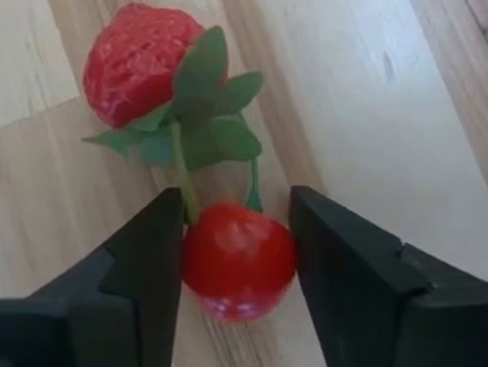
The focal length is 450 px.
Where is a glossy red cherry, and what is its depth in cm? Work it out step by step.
Position in the image: (235, 258)
Edge pixels: (212, 315), (258, 212)
Apparent size = √((258 − 212)² + (315 − 212)²) = 113 px
Actual size ≈ 2.4 cm
Distance = focal length × actual size ÷ apparent size = 450 × 2.4 ÷ 113 = 9.6 cm
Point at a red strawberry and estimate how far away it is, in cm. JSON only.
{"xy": [135, 62], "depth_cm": 9.1}
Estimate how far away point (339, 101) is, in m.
0.111
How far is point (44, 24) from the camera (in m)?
0.123
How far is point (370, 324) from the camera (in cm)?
6.7
